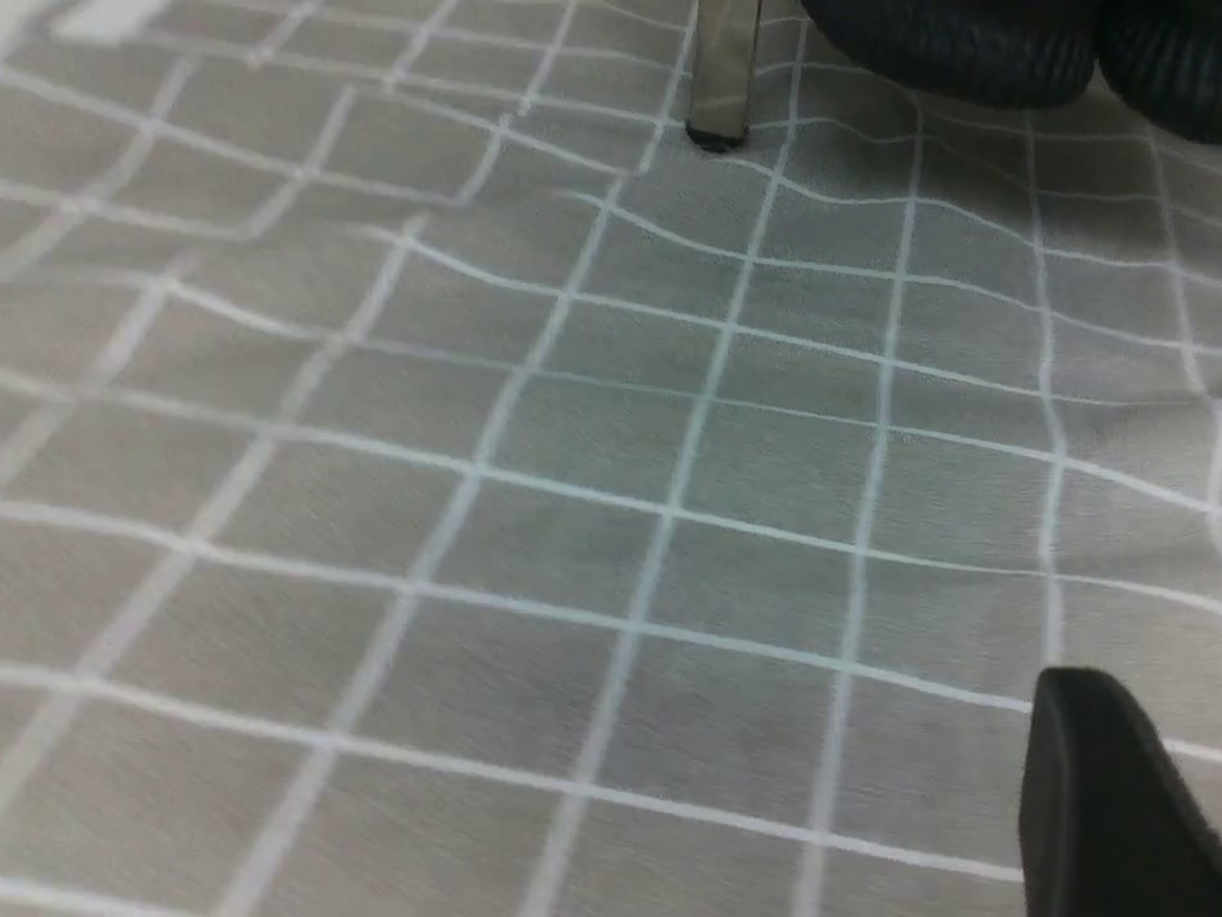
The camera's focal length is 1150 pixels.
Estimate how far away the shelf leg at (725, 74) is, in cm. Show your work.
True size: about 2.1 cm
Edge pixels: (690, 72), (753, 77)
Size in pixels = sqrt((753 - 690)^2 + (77 - 72)^2) = 63 px
Distance = focal length * true size / size in pixels = 1150 * 2.1 / 63 = 38.3 cm
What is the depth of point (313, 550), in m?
0.25
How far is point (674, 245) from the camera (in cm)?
35.6
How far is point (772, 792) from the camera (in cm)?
22.8
